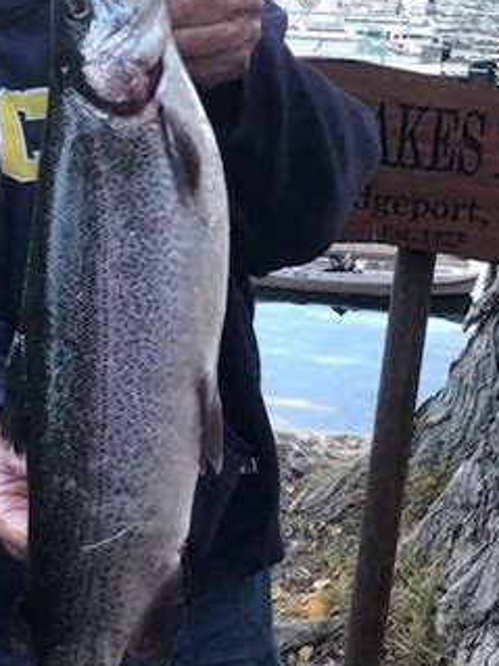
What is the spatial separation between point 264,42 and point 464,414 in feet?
8.96

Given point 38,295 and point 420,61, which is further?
point 420,61

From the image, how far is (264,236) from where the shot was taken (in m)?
2.26

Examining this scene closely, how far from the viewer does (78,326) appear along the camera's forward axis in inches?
72.3

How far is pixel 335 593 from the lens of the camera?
192 inches

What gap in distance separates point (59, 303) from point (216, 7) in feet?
1.53

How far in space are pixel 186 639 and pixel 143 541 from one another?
461 millimetres

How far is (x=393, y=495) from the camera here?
11.0 ft

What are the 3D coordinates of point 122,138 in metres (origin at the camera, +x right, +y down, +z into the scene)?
(-0.17, -0.26, 1.77)

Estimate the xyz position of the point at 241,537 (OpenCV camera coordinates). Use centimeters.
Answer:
(-1, 35, 236)

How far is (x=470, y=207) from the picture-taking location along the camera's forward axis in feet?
10.3

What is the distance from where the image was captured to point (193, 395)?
74.5 inches

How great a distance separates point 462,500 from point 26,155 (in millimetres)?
2556

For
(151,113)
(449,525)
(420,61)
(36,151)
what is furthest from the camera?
(420,61)

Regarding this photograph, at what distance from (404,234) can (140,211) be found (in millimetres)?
1432

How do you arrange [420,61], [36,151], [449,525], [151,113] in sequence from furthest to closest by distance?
[420,61] → [449,525] → [36,151] → [151,113]

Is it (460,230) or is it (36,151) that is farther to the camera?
(460,230)

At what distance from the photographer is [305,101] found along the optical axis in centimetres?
212

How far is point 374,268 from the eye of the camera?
52.5 ft

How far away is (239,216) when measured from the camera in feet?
7.32

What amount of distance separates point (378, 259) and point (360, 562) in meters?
12.8

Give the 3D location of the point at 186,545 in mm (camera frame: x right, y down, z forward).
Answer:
(-97, 331, 2152)

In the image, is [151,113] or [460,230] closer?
[151,113]
